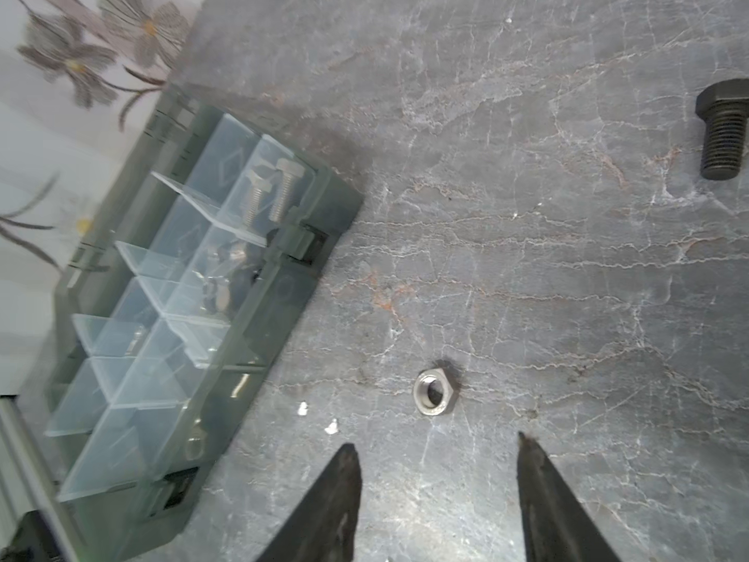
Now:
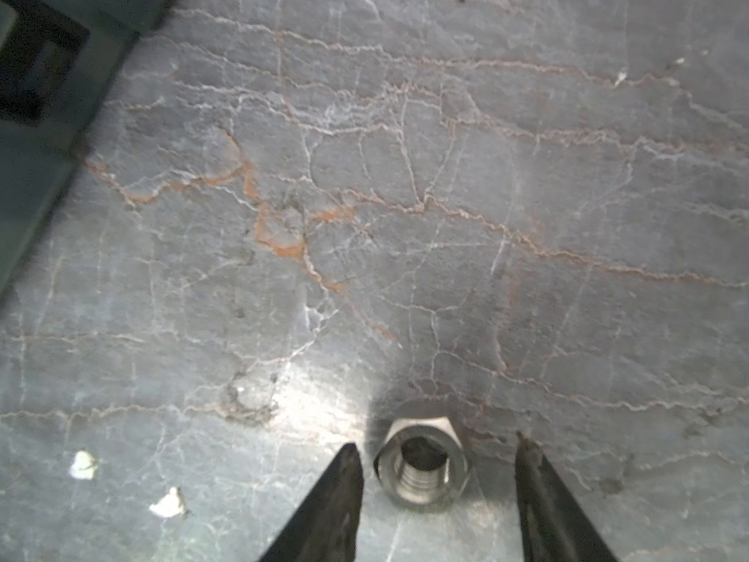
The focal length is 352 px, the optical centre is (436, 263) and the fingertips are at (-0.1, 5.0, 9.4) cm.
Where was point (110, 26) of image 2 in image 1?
[334, 232]
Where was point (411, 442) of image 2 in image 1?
[432, 391]
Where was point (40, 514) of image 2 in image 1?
[285, 433]
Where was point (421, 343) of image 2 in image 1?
[437, 341]
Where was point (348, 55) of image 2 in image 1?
[410, 226]
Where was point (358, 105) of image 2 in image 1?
[413, 244]
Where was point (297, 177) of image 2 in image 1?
[390, 275]
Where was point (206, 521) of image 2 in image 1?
[346, 436]
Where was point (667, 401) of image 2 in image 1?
[556, 363]
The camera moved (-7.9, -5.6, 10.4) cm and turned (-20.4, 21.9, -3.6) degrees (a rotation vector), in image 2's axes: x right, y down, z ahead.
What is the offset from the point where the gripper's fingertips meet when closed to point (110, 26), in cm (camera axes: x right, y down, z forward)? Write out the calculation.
Same point in image 1: (334, 232)
Lens distortion: small
Corrected for the turn = (334, 232) rotated by (20.4, -21.9, 3.6) degrees = (141, 54)
Disparity in x = 141 − 110 = 31 px
Pixels from centre = 141 − 436 = -295 px
Depth = (focal length × move right − pixels from centre × move ahead) / disparity = (352 × (-7.9) − (-295) × 10.4) / 31 = (-2780.8 − (-3068)) / 31 = 287.2 / 31 = 9.3 cm
Right of the camera ≈ -8.7 cm
Down from the camera ≈ -5.9 cm
Offset = (right, down, depth) − fingertips = (-8.7, -5.9, 9.3) − (-0.1, 5.0, 9.4) = (-8.6, -10.9, -0.1) cm
If I closed now, would that point be between the fingertips? no
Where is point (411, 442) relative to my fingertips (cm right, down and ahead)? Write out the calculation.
Same point in image 1: (432, 391)
Lens distortion: small
Corrected for the turn = (432, 391) rotated by (20.4, -21.9, 3.6) degrees = (289, 259)
Disparity in y = 259 − 442 = -183 px
Pixels from centre = 259 − 263 = -4 px
Depth = (focal length × move down − pixels from centre × move ahead) / disparity = (352 × (-5.6) − (-4) × 10.4) / (-183) = (-1971.2 − (-41.6)) / (-183) = -1929.6 / (-183) = 10.5 cm
Right of the camera ≈ -0.8 cm
Down from the camera ≈ 5.0 cm
Offset = (right, down, depth) − fingertips = (-0.8, 5.0, 10.5) − (-0.1, 5.0, 9.4) = (-0.7, 0.0, 1.1) cm
If I closed now, would that point be between the fingertips? maybe
